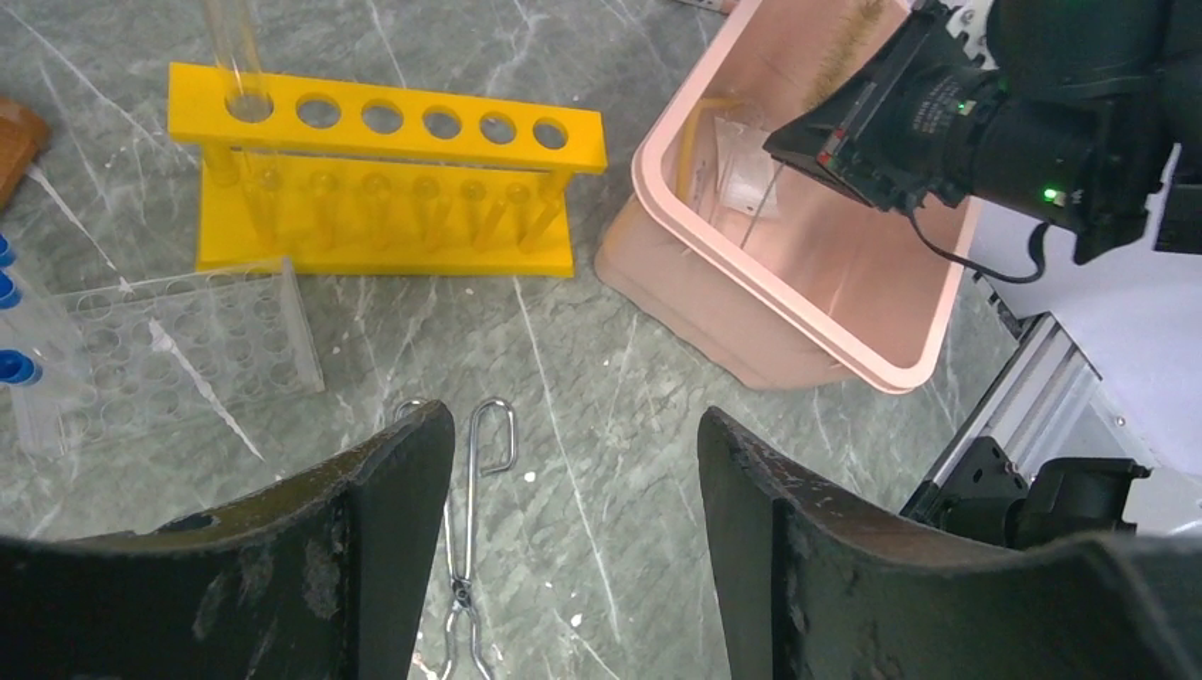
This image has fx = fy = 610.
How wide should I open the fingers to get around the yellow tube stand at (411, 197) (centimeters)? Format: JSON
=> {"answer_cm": 11.3}
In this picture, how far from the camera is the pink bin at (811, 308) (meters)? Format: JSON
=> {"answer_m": 0.335}
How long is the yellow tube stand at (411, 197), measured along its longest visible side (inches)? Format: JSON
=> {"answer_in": 8.5}
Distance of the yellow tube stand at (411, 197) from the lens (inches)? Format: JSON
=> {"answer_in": 15.9}
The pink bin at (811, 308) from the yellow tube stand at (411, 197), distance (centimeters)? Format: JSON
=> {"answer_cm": 26.1}
